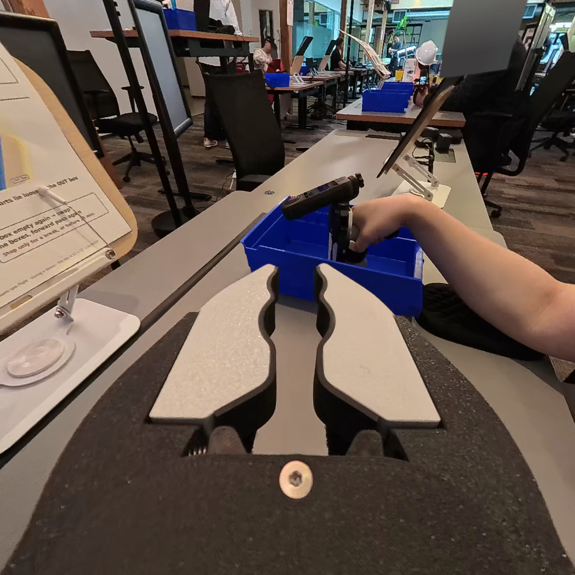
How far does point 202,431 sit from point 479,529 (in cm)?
5.4

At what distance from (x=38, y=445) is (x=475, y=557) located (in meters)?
0.429

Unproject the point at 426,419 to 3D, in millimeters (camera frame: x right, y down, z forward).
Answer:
(32, 30, 63)

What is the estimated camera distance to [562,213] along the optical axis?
2306mm

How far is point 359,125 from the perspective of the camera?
1820 mm

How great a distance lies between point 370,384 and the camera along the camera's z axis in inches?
2.78

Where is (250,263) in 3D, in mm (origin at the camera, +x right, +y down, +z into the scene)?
(-61, -43, 476)

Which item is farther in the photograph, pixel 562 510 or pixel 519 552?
pixel 562 510

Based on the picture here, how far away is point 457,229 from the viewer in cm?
38.3

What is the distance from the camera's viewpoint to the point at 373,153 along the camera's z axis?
4.375 ft

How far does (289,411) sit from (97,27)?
6.021 metres

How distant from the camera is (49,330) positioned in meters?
0.440

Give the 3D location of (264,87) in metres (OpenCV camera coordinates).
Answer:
(-0.119, -1.083, 1.492)

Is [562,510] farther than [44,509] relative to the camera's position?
Yes

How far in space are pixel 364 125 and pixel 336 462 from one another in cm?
213.3

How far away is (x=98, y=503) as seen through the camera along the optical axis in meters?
0.051

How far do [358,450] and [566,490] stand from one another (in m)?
0.378

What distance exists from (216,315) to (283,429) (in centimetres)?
27.6

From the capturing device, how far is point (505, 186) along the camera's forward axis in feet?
9.221

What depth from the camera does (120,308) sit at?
0.486 metres
